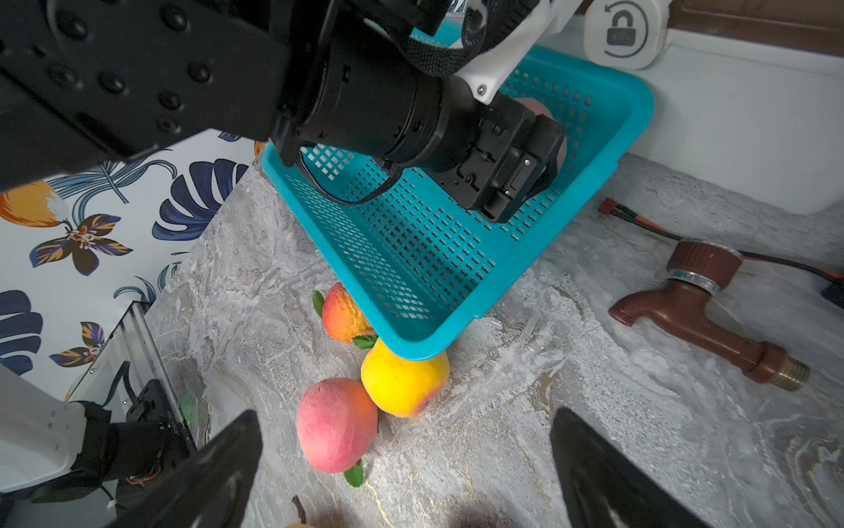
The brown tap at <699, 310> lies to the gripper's right.
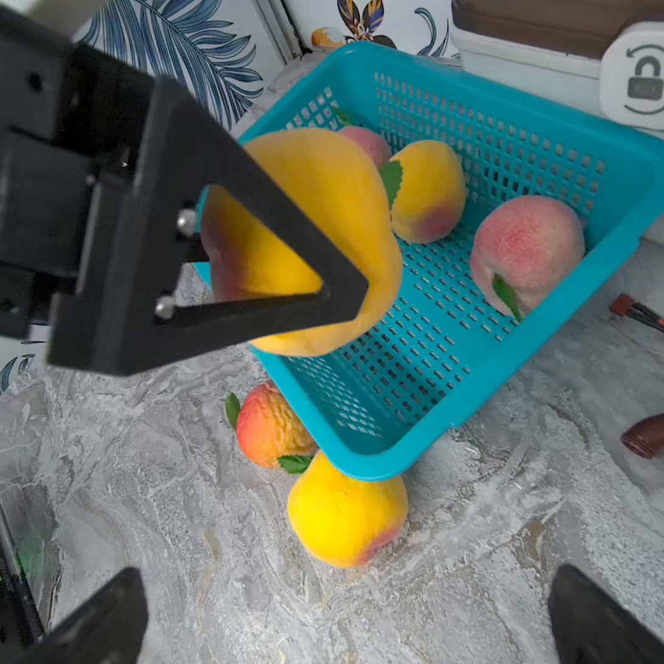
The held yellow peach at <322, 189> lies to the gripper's left.
